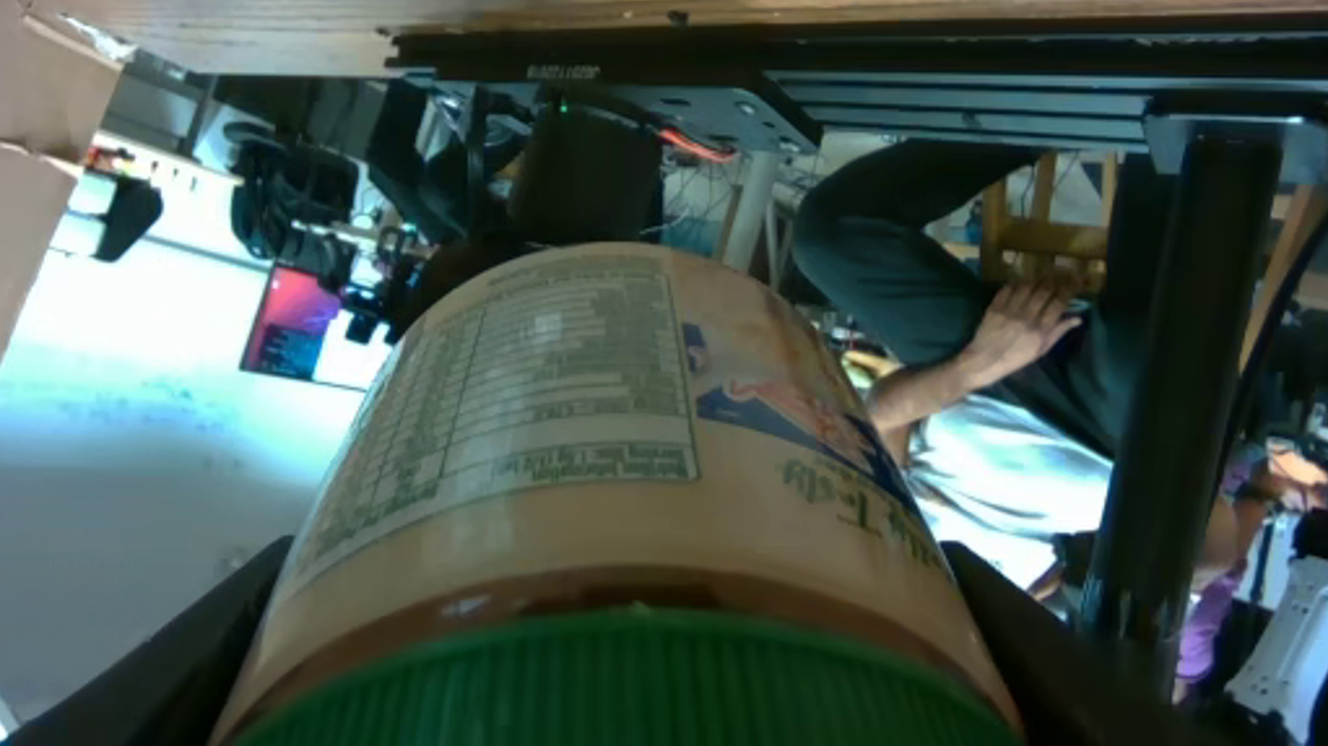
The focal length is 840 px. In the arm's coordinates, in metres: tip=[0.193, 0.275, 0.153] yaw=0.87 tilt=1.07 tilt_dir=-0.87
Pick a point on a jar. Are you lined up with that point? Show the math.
Jar: at (596, 422)
Going straight down, the gripper lands at: (721, 317)
Error right in the image ≈ -0.010 m
Error up in the image ≈ 0.021 m (as if seen from straight overhead; perspective puts the point's pixel below the landing spot)
Image right, in the arm's axes = (cos(yaw), sin(yaw)) = (cos(0.87), sin(0.87)) = (0.645, 0.764)
Image up, in the arm's axes = (-sin(yaw), cos(yaw)) = (-0.764, 0.645)
Move = error right × image right + error up × image up = -0.010 × (0.645, 0.764) + 0.021 × (-0.764, 0.645) = (-0.022, 0.006) m
Goal = tip + move = (0.193, 0.275) + (-0.022, 0.006) = (0.171, 0.281) m
Length of the move = √((-0.022)² + 0.006²) = 0.023 m
Lined up (within 0.02 m)? 0.023 ≥ 0.02, so no
